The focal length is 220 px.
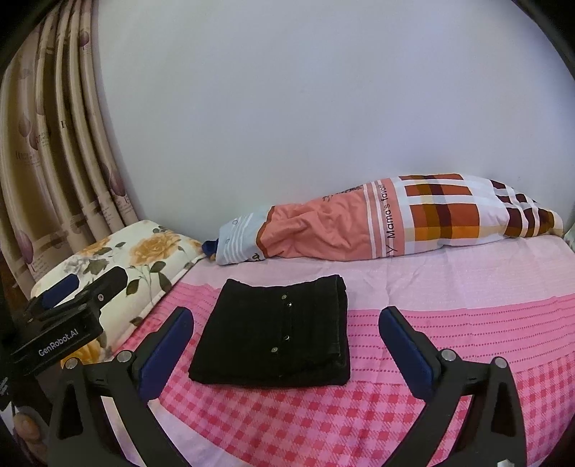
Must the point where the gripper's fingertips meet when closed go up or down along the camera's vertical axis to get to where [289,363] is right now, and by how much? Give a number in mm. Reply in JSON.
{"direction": "down", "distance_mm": 124}

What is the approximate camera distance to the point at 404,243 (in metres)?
0.42

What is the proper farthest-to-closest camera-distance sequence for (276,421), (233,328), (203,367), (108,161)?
(108,161)
(233,328)
(203,367)
(276,421)

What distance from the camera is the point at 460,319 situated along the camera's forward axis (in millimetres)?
255

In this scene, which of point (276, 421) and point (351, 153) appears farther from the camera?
point (351, 153)

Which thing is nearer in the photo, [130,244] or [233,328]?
[233,328]

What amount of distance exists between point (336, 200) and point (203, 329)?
414 millimetres

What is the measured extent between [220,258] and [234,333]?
0.30 m

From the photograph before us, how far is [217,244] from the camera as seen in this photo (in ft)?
2.12

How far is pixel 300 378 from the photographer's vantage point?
25.2cm

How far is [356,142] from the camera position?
1.606 ft

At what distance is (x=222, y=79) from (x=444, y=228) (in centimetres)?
68.0

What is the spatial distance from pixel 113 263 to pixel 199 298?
0.34 metres

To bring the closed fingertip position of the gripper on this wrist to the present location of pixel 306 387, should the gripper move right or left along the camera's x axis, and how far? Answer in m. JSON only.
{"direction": "right", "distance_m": 0.026}

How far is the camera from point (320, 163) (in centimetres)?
55.3

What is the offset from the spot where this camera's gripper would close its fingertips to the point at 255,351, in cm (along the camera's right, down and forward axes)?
(-4.7, 12.7, 17.3)

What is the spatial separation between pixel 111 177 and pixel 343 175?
980 mm

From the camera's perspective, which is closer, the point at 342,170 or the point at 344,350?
the point at 344,350

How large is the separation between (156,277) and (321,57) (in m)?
0.71

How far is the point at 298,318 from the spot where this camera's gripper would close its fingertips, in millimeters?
218

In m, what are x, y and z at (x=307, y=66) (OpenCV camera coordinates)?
(0.052, -0.435, 0.413)

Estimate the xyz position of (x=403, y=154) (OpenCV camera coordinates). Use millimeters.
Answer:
(291, -221, 463)

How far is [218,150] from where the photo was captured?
624 mm

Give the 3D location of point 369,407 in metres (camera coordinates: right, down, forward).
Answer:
(0.105, 0.207, 0.206)

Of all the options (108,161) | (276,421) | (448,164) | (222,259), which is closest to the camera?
(276,421)

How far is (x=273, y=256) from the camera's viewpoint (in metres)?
0.59

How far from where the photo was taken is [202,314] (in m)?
0.43
